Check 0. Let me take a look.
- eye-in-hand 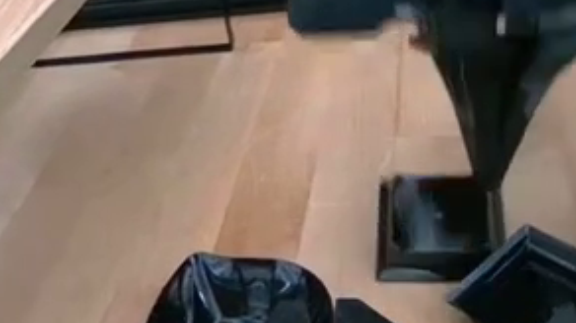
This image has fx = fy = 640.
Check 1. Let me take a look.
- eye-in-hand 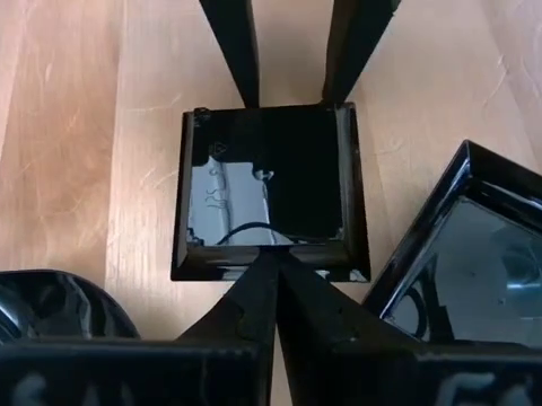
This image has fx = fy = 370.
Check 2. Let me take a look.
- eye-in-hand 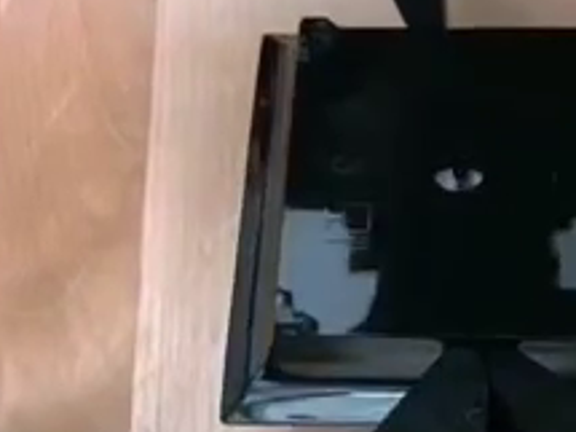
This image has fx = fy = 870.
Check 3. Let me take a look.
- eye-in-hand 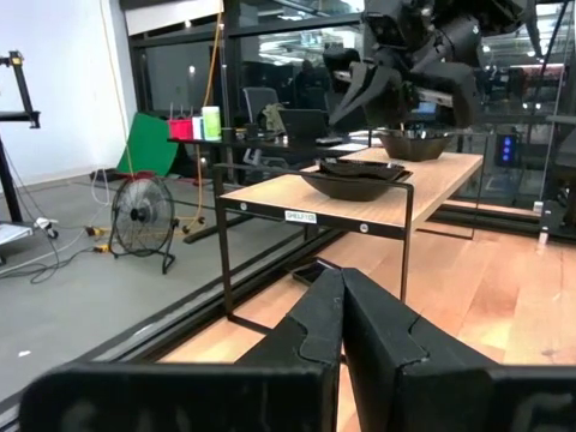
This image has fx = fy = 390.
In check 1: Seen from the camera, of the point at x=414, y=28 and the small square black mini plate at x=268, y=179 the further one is the point at x=414, y=28.
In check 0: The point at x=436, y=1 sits 27 cm from the camera.
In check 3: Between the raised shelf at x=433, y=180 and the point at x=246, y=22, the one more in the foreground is the raised shelf at x=433, y=180.
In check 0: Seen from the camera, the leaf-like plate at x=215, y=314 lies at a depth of 28 cm.
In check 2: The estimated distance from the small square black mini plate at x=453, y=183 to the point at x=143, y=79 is 7 cm.
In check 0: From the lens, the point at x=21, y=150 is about 46 cm away.
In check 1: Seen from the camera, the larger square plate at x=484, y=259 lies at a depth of 10 cm.
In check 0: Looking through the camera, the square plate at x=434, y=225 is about 33 cm away.
